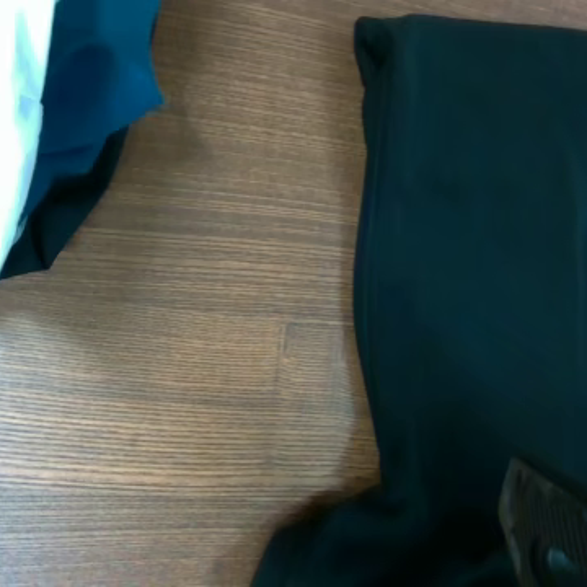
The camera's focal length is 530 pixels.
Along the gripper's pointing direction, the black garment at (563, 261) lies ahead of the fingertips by 10 inches.
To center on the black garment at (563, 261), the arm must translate right.
